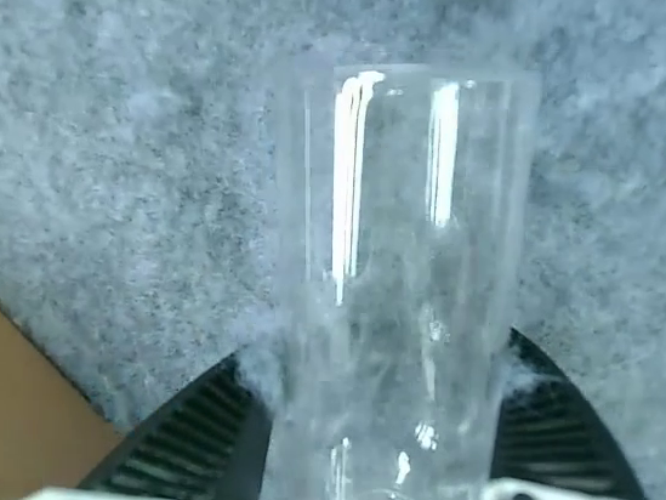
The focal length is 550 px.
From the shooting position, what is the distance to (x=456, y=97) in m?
0.105

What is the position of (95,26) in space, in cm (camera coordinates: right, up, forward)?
(-5.1, 4.7, 11.6)

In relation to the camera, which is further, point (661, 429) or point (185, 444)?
point (661, 429)

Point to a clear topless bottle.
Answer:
(405,216)

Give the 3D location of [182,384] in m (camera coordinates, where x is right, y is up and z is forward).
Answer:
(-0.040, -0.036, 0.144)

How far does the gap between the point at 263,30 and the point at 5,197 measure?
0.077m

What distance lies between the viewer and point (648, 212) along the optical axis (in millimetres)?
112

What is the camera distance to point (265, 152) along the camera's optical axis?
12.0 centimetres

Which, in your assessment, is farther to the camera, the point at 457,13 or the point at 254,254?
the point at 254,254

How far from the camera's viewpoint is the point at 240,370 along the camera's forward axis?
11.1 cm

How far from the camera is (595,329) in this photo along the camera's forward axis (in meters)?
0.122

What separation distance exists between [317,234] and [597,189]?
0.187 ft

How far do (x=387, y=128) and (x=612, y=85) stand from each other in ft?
0.139

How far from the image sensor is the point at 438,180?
0.107 meters

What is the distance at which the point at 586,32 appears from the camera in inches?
4.08

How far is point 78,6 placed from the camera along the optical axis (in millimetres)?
115

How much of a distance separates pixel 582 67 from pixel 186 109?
8.0 centimetres
